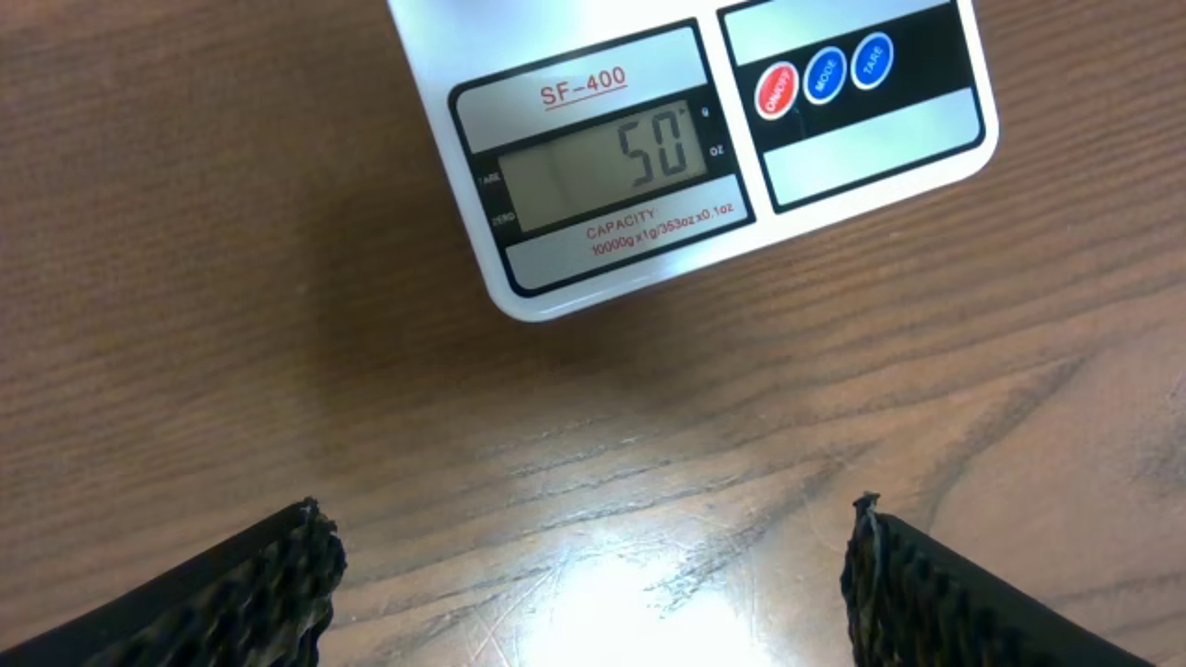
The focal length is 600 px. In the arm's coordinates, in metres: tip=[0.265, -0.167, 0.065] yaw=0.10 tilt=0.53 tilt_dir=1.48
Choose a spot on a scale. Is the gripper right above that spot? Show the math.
Scale: pixel (664, 132)
Going straight down, the gripper lands at: (563, 473)
Error right in the image ≈ 0.023 m
Error up in the image ≈ 0.090 m
Image right, in the arm's axes = (cos(yaw), sin(yaw)) = (cos(0.10), sin(0.10)) = (0.995, 0.100)
Image up, in the arm's axes = (-sin(yaw), cos(yaw)) = (-0.100, 0.995)
Move = error right * image right + error up * image up = 0.023 * (0.995, 0.100) + 0.090 * (-0.100, 0.995) = (0.014, 0.092) m
New position = tip + move = (0.265, -0.167) + (0.014, 0.092) = (0.279, -0.075) m
Distance to move = sqrt(0.014^2 + 0.092^2) = 0.093 m
Lined up (within 0.02 m)? 0.093 >= 0.02, so no
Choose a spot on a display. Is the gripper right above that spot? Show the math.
Display: pixel (632, 156)
Going straight down, the gripper lands at: (563, 473)
Error right in the image ≈ 0.014 m
Error up in the image ≈ 0.084 m
Image right, in the arm's axes = (cos(yaw), sin(yaw)) = (cos(0.10), sin(0.10)) = (0.995, 0.100)
Image up, in the arm's axes = (-sin(yaw), cos(yaw)) = (-0.100, 0.995)
Move = error right * image right + error up * image up = 0.014 * (0.995, 0.100) + 0.084 * (-0.100, 0.995) = (0.006, 0.085) m
New position = tip + move = (0.265, -0.167) + (0.006, 0.085) = (0.271, -0.082) m
Distance to move = sqrt(0.006^2 + 0.085^2) = 0.085 m
Lined up (within 0.02 m)? 0.085 >= 0.02, so no
